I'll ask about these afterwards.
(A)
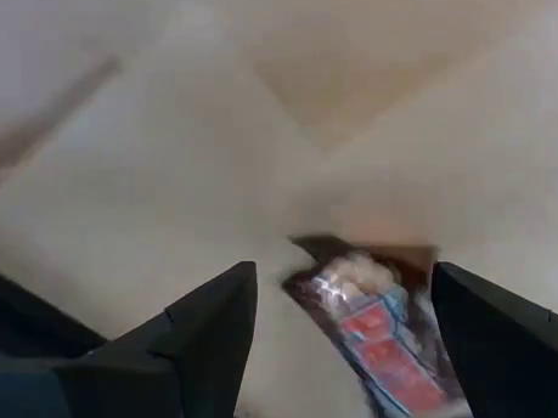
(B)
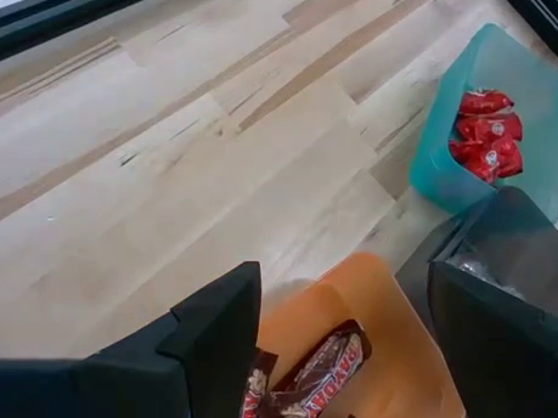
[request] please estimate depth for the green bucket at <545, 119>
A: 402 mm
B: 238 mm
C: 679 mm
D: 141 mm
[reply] A
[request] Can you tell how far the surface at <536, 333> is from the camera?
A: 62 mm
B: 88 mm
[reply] A
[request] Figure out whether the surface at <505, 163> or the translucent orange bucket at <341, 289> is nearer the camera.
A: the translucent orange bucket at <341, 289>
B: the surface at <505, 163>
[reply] A
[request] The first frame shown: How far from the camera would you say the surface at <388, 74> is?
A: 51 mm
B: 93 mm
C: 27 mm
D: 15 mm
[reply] B
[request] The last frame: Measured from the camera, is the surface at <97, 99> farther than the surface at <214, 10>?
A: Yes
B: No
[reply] B
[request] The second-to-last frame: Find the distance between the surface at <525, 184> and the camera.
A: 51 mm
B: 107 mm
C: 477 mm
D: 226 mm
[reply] B
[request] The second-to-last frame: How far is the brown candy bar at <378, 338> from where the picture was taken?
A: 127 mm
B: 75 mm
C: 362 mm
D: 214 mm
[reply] A
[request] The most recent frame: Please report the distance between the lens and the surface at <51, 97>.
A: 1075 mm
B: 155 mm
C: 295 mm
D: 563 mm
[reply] C
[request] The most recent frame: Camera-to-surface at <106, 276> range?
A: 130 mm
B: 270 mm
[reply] B
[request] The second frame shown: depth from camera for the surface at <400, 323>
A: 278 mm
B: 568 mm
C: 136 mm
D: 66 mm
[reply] A
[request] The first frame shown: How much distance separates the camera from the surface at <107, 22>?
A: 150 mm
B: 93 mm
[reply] B
